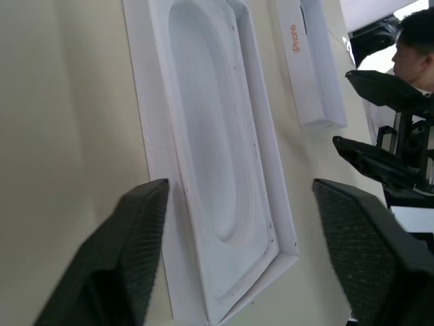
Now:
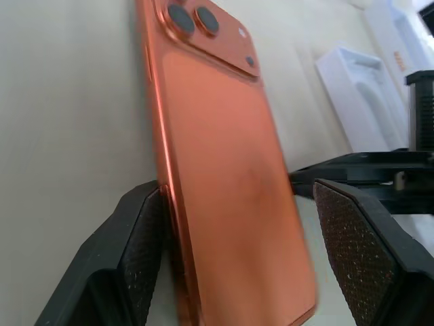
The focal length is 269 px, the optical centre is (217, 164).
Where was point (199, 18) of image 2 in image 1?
out of view
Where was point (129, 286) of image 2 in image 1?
on the gripper
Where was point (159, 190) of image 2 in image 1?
on the gripper
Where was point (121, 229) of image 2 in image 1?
on the gripper
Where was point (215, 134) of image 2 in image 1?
out of view
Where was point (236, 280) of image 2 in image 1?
out of view
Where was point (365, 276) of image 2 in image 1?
on the gripper
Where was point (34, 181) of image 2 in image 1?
out of view
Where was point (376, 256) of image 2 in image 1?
on the gripper
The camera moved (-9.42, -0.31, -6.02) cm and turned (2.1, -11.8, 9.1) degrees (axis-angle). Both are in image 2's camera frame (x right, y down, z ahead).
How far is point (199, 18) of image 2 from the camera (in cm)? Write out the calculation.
Match in image 1: out of view, so can't triangulate
Depth ≈ 12.5 cm
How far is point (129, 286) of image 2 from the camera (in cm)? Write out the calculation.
Match in image 1: it moves with the camera, so can't triangulate
Depth ≈ 6.2 cm
